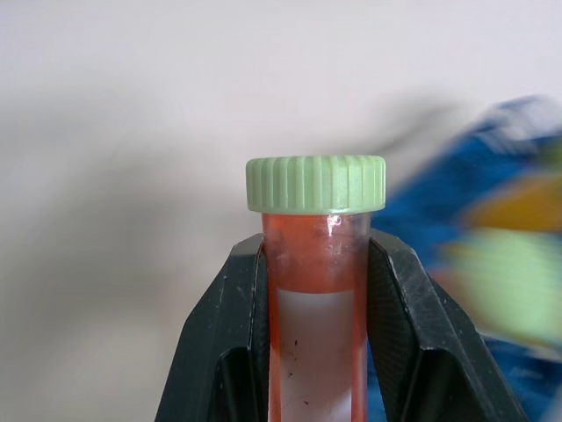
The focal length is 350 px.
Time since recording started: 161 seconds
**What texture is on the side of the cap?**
The side of the cap has fine vertical ridges.

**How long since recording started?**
It has been 161 seconds since recording started.

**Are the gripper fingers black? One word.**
Yes

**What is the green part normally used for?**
It is a cap used to close the container and keep its contents in.

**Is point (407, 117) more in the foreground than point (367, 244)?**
no

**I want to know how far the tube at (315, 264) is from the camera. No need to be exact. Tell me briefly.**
8cm or so.

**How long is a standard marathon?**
About 42.2 kilometres

